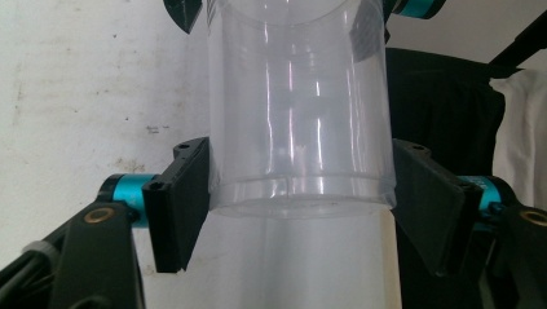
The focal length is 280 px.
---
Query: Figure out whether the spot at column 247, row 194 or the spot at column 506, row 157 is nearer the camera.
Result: spot at column 247, row 194
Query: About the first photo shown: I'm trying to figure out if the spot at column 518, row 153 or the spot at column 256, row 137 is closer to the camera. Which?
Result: spot at column 256, row 137
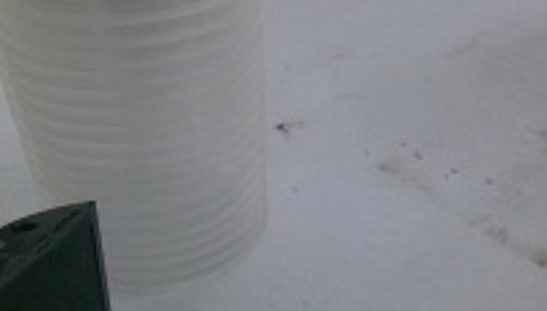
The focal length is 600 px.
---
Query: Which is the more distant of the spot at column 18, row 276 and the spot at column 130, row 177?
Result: spot at column 130, row 177
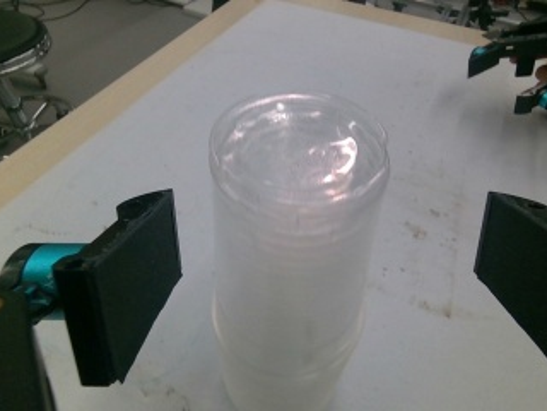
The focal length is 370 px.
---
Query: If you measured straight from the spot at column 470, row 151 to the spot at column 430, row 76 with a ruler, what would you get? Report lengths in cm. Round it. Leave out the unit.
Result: 15
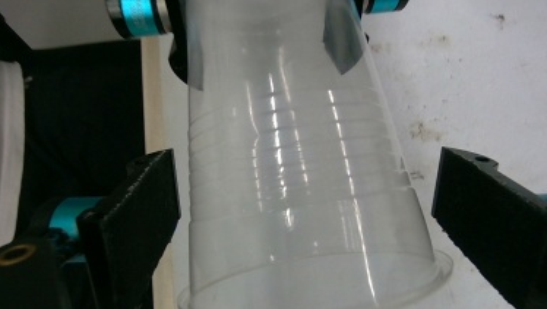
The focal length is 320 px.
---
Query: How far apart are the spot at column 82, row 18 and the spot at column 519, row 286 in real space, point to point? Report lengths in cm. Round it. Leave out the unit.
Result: 113
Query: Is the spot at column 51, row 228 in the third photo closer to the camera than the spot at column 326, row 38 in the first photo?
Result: No.
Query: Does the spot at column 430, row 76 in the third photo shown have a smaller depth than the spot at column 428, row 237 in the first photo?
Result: No.
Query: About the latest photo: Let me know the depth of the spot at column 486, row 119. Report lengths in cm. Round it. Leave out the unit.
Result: 22
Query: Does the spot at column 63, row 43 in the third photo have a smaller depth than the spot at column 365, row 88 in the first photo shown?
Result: No.
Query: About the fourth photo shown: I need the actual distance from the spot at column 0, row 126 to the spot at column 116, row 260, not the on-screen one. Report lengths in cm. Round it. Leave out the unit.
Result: 33
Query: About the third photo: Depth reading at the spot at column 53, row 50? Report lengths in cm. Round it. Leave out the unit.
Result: 174
